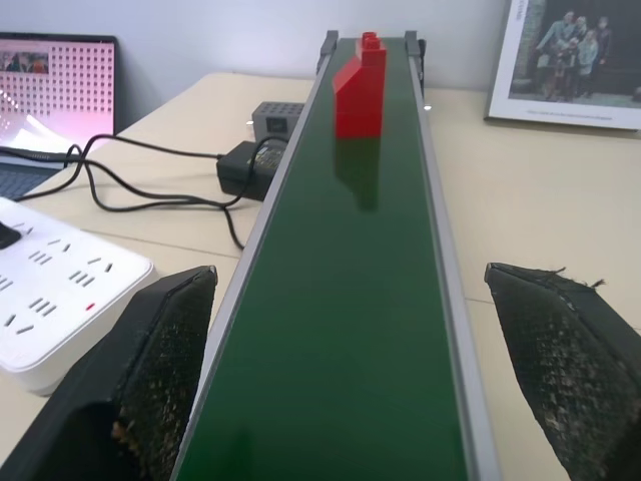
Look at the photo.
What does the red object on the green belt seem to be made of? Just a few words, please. Shiny hard plastic
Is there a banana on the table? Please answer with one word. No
What's the camera's distance to point [448, 105] in cm? Somewhere near 50.9 centimeters.
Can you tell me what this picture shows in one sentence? A green conveyor belt with a red toy-brick object at its far end runs across a pale tabletop, with black gripper fingers in the foreground and a power strip, cables, part of a laptop and a framed photo around it.
